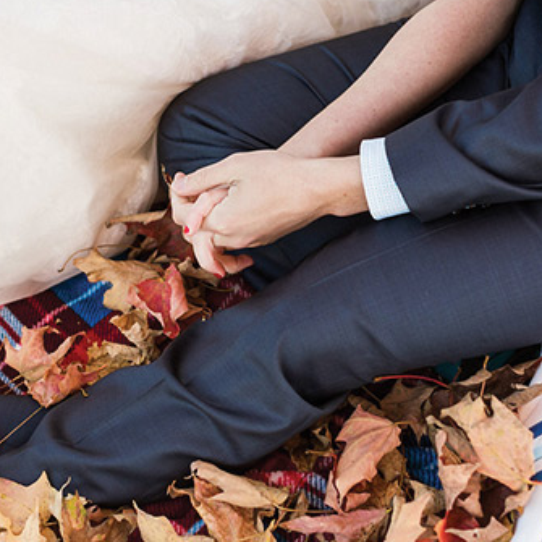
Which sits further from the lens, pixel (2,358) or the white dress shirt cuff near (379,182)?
Pixel (2,358)
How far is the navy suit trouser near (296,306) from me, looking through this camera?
Approximately 1.29 meters
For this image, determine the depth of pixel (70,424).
Approximately 1.35 meters
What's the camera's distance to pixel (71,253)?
Approximately 1.50 meters
